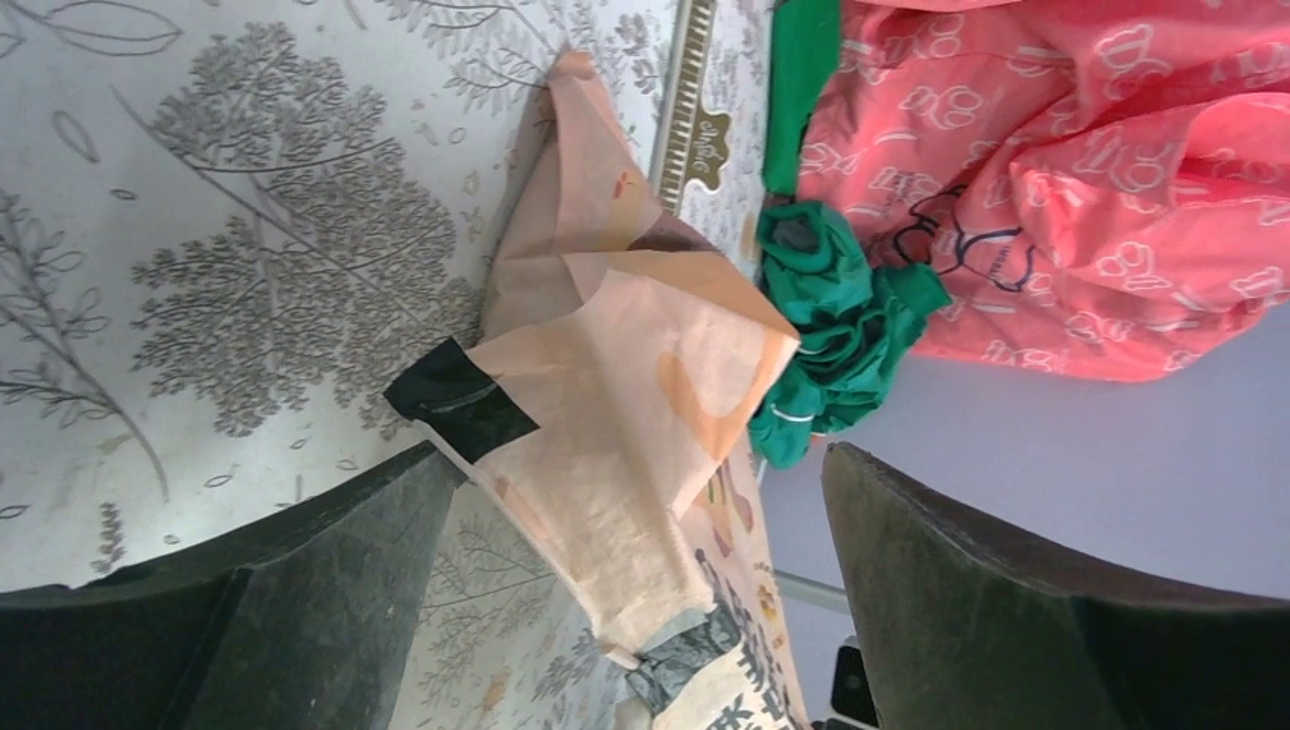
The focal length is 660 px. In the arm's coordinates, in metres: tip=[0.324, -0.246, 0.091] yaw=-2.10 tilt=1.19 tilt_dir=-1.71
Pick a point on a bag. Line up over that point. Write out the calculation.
Bag: at (624, 396)
Where the gripper would land: (577, 438)
Gap right in the picture ≈ 0.016 m
Gap up in the picture ≈ 0.004 m
Picture right, in the arm's axes = (cos(yaw), sin(yaw)) = (cos(-2.10), sin(-2.10)) = (-0.505, -0.863)
Picture up, in the arm's axes = (-sin(yaw), cos(yaw)) = (0.863, -0.505)
Move = gap right × picture right + gap up × picture up = 0.016 × (-0.505, -0.863) + 0.004 × (0.863, -0.505) = (-0.005, -0.016) m
New position = tip + move = (0.324, -0.246) + (-0.005, -0.016) = (0.319, -0.262) m
Distance to move = √((-0.005)² + (-0.016)²) = 0.017 m
Lined up already (within 0.02 m)? 0.017 < 0.02, so yes
